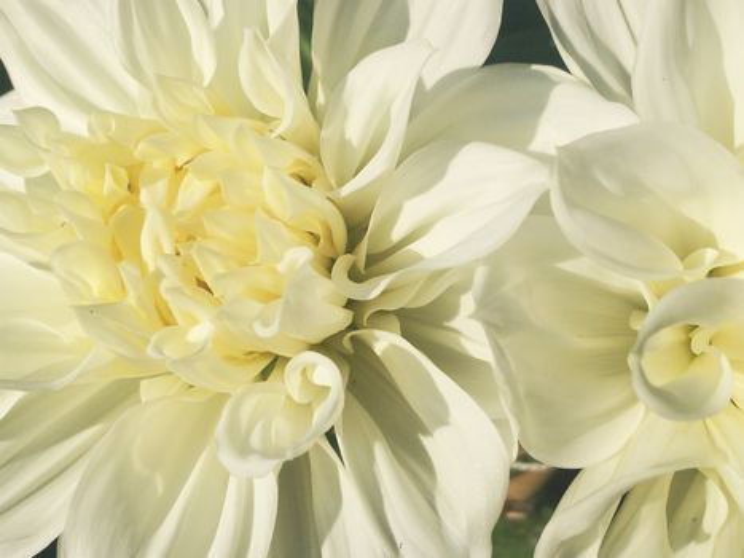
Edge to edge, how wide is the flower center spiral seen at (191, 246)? 2.5 inches
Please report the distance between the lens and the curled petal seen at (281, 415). 12.9 inches
